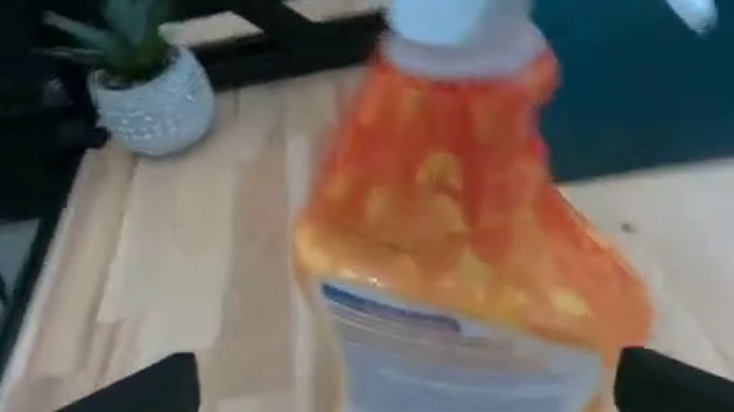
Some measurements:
- Judged from the camera's view, is the sentence 'the plant is not on the gripper's right' false or true? Return JSON.
- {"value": "true"}
- Which side of the gripper, right or left, faces toward the plant in the camera image? Return JSON.
- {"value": "left"}
- Suppose a cable pulls the plant and the bottle at (x=479, y=298) toward the lens at the same speed. Does the plant arrive first? Return JSON.
- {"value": "no"}
- Moving the bottle at (x=479, y=298) and the plant only sideways so that one eclipses the other as seen from the camera, which gets eclipsed, the plant or the bottle at (x=479, y=298)? Return JSON.
- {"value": "the plant"}
